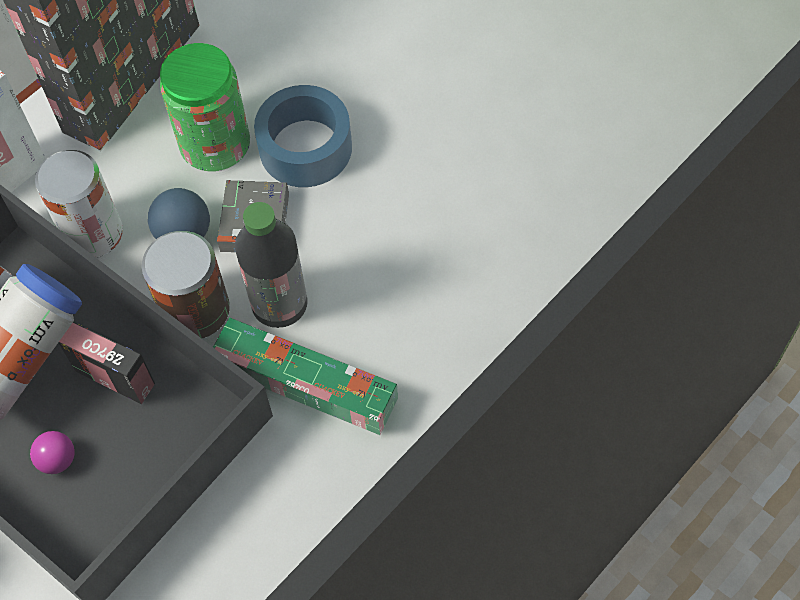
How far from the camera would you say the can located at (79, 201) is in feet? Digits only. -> 4.4
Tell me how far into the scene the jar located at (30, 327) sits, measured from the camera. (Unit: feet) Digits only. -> 4.1
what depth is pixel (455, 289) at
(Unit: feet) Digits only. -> 4.6
